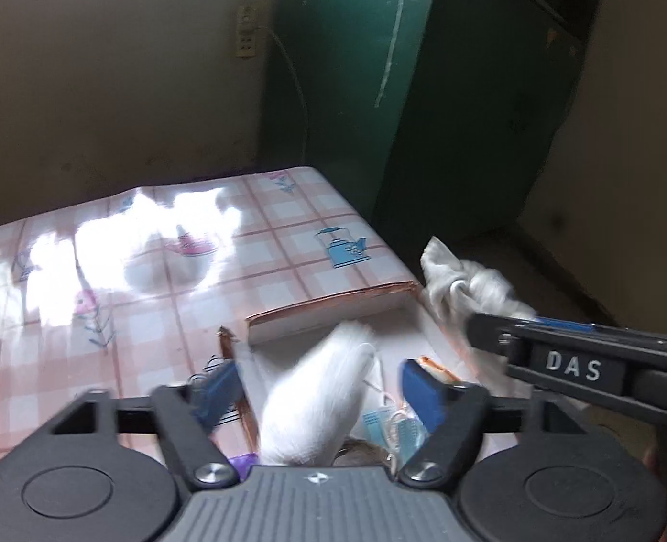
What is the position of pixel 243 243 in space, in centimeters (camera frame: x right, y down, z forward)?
(-10.1, -3.1, 39.2)

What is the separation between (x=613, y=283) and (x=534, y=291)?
32.6 centimetres

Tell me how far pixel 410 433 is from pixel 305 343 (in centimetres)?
12.9

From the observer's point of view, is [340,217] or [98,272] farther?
[340,217]

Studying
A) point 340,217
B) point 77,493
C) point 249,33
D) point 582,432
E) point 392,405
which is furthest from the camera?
point 249,33

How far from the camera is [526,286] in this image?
113.1 cm

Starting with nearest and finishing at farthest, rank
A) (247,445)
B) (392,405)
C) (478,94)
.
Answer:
(247,445)
(392,405)
(478,94)

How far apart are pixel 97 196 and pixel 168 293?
842mm

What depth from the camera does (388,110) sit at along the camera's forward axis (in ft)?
2.05

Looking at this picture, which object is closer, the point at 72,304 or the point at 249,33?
the point at 72,304

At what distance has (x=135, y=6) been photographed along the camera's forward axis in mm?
604

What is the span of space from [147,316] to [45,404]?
0.425ft

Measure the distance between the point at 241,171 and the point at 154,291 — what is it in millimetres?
946

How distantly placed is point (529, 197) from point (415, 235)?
2.035 ft

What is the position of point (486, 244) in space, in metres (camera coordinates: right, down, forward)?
(0.573, -0.103, 1.250)

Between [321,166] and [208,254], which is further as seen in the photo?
[321,166]

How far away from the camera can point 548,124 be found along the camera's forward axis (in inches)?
35.56

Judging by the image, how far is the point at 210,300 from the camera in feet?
1.07

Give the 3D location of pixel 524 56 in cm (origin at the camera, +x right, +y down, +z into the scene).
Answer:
(45.6, -51.3, 64.3)

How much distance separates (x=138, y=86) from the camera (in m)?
0.77

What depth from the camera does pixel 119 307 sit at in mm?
294

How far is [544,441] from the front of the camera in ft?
0.20

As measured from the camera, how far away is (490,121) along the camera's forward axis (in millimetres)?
745
